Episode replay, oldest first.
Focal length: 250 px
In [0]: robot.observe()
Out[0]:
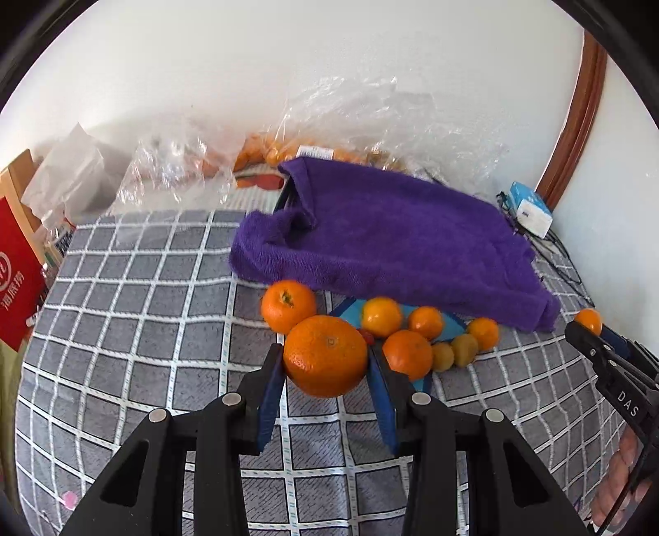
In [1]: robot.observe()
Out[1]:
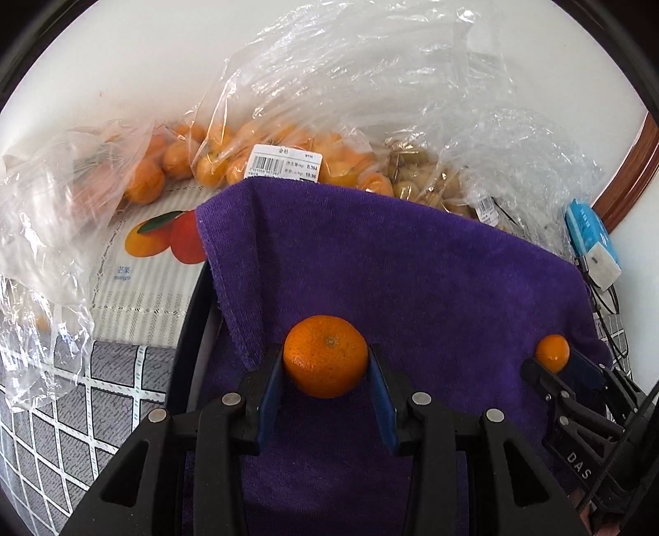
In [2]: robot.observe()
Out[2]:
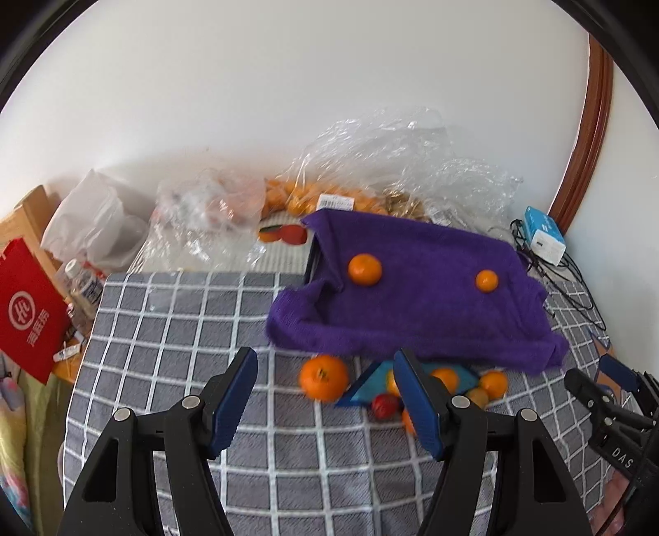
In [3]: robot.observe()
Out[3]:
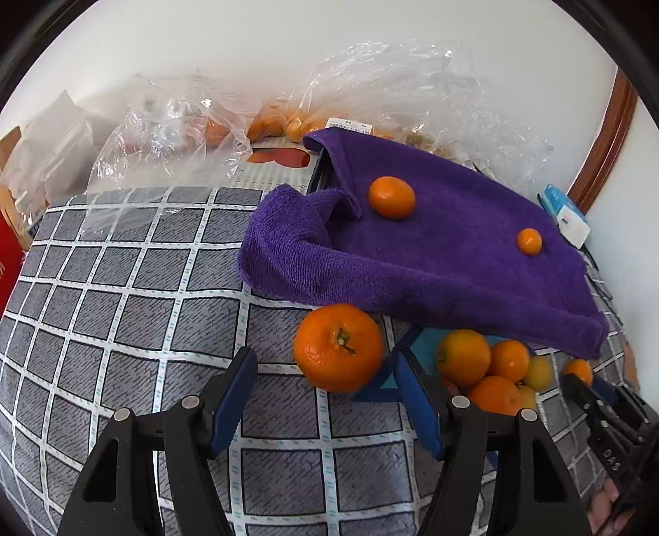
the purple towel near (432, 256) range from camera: 19 centimetres
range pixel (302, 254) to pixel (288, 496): 11 centimetres
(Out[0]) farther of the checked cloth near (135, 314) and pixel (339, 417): The checked cloth near (135, 314)
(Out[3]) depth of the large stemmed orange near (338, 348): 10 centimetres
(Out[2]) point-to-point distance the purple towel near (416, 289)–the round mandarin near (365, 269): 8 centimetres
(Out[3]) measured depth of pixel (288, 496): 8 centimetres
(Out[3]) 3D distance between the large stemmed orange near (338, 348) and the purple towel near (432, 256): 13 centimetres
